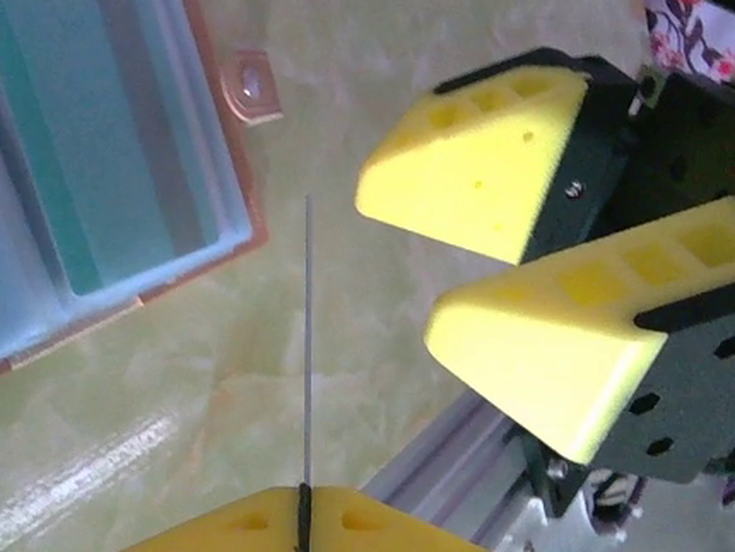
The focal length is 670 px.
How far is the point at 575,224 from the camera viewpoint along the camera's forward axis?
0.20 meters

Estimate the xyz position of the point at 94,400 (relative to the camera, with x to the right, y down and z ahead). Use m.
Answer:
(-0.080, 0.037, 0.190)

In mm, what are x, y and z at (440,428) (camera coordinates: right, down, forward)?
(35, 74, 333)

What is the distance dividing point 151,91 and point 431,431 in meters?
0.21

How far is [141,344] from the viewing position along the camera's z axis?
202 mm

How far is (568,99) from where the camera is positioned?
0.575 ft

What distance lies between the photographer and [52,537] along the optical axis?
178 mm

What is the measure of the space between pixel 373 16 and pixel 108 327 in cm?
18.8

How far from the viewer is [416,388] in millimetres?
316

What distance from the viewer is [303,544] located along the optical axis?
0.07 meters

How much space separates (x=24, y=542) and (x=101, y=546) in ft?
0.08

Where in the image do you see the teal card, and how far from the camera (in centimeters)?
(101,135), 18.3 centimeters

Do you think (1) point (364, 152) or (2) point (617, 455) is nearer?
(2) point (617, 455)

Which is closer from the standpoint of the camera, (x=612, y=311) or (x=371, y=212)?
(x=612, y=311)

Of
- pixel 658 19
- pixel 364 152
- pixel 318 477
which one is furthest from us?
pixel 658 19

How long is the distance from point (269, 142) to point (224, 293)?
0.198ft

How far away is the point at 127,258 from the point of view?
0.618 ft

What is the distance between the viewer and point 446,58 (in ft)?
1.14
